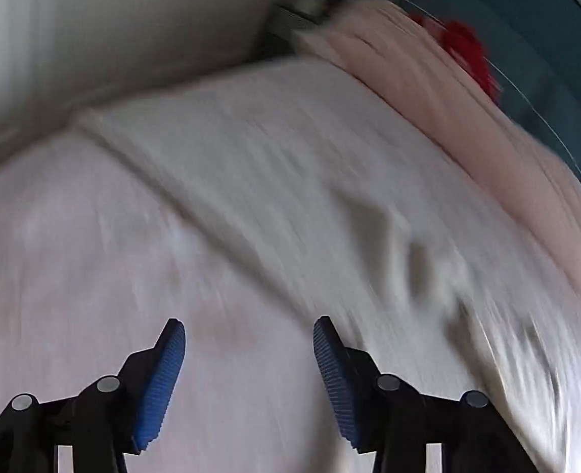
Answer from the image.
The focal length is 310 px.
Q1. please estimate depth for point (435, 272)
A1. 344 mm.

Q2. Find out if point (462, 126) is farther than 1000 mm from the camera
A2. No.

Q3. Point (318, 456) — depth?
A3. 164 mm.

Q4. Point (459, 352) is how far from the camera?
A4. 278 mm.

